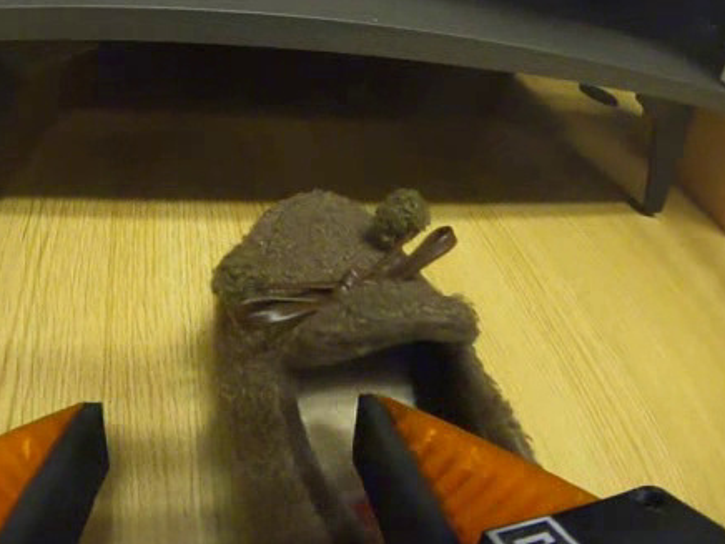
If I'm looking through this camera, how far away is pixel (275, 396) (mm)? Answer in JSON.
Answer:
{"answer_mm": 162}
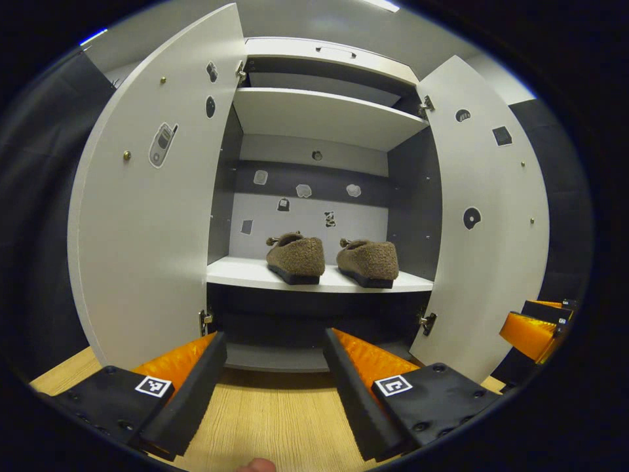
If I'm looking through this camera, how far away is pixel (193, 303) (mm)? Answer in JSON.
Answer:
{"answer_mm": 270}
